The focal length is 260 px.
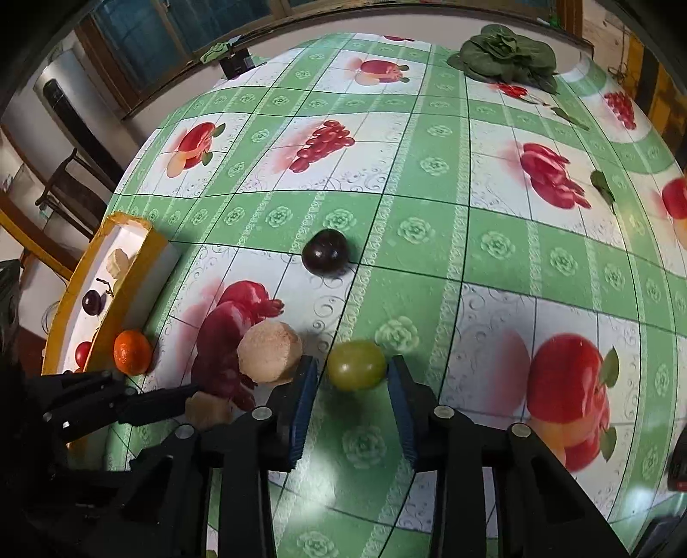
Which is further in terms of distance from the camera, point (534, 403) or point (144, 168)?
point (144, 168)

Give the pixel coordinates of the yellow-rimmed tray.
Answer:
(132,274)

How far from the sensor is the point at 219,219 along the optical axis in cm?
21.0

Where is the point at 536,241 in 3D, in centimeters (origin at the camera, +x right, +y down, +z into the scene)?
(12.0, -3.5, 13.8)

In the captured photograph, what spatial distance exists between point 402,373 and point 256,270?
0.120 metres

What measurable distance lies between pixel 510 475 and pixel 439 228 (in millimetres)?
140

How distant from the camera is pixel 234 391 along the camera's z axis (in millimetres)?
140

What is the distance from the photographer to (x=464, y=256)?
14.5cm

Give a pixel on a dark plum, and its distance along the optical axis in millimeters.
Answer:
[324,256], 143 millimeters

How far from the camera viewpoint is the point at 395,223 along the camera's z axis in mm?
164

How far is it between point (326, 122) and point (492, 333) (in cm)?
26.4

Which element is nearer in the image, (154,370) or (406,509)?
(406,509)

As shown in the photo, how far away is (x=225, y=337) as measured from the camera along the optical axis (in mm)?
156

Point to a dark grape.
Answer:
(92, 301)

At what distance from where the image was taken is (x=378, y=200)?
175mm

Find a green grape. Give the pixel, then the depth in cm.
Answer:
(356, 364), 11.2 cm

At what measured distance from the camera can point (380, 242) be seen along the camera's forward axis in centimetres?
16.0

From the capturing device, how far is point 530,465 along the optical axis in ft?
0.157

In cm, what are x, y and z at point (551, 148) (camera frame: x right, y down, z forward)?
(19.8, -14.4, 17.2)

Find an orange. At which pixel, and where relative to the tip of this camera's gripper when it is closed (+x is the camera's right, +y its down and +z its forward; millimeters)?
(132, 351), offset (-161, 5, 12)

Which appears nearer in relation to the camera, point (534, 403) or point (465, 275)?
point (534, 403)

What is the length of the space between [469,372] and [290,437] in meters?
0.091
